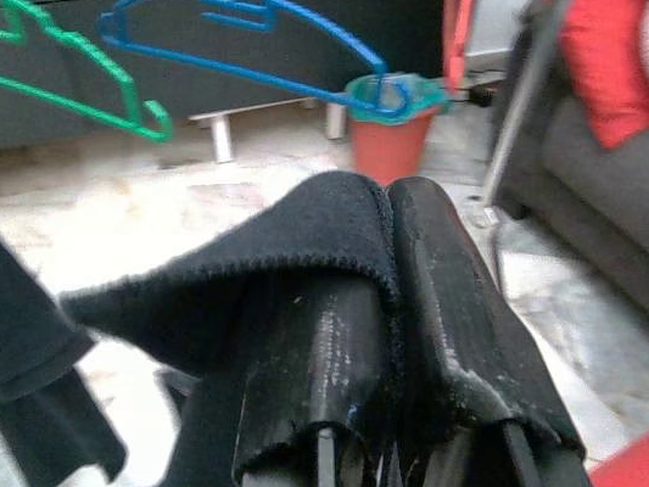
The surface at (43, 471) and the surface at (350, 259) differ in depth, and the closer of them is the surface at (350, 259).
In the comparison between the surface at (598, 11) and the surface at (319, 251), the closer to the camera is the surface at (319, 251).
The nearer to the camera, of the surface at (399, 289) and the surface at (642, 163), is the surface at (399, 289).
As far as I can tell, the surface at (602, 9) is 94.8 cm from the camera.
